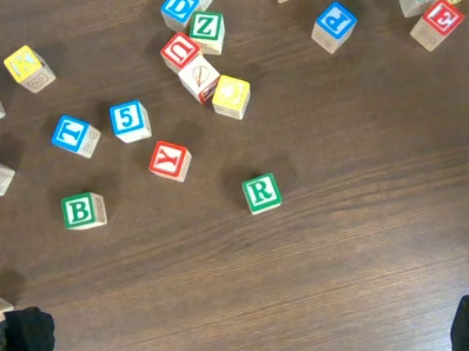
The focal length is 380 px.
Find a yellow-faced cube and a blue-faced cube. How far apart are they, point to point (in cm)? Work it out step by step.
Yellow-faced cube: at (231, 98), depth ≈ 37.2 cm
Blue-faced cube: at (336, 21), depth ≈ 37.6 cm
Difference across the image ≈ 12.9 cm
Depth difference = 37.6 - 37.2 = 0.4 cm
Total distance = sqrt(difference across the image^2 + depth difference^2) = sqrt(12.9^2 + 0.4^2) = 12.9 cm
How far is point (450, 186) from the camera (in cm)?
38.0
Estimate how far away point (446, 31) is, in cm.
37.0
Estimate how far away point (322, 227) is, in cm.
38.1
